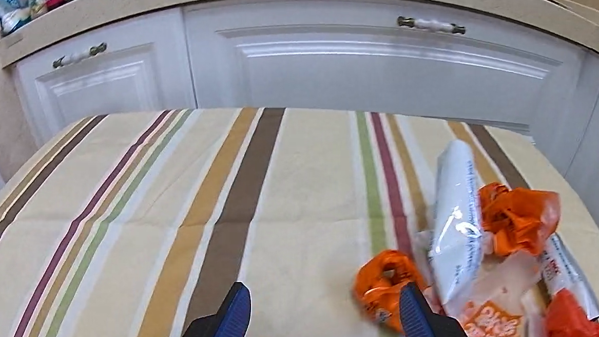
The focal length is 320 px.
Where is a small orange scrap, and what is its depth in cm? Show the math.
Location: (384, 284)
Edges: (370, 319), (406, 254)
Size in pixels = √((406 − 370)² + (319 − 254)²) = 74 px
True size ≈ 4.6 cm
Distance = focal length × true size ÷ size in pixels = 320 × 4.6 ÷ 74 = 19.9 cm
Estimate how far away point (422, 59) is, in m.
0.478
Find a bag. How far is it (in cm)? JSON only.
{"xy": [576, 331], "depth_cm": 13.5}
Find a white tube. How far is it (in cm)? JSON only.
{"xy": [458, 228], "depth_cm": 18.7}
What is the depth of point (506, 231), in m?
0.211
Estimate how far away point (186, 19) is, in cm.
39.0
